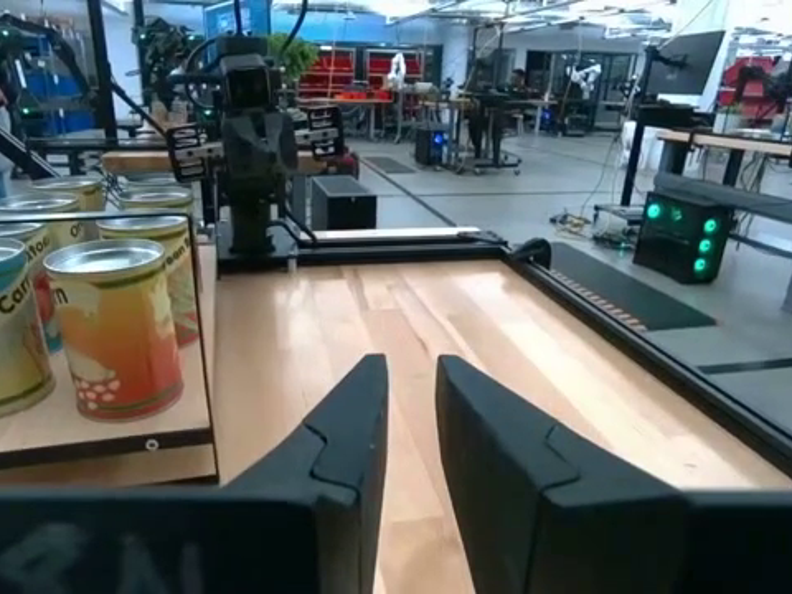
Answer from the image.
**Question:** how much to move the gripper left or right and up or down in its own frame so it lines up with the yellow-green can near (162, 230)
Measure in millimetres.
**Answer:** left: 160 mm, down: 36 mm

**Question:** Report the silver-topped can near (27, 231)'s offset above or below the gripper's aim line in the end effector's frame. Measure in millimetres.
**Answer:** down: 34 mm

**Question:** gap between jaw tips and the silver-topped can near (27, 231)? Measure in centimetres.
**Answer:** 37 cm

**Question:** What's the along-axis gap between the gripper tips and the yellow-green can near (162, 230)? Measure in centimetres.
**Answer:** 28 cm

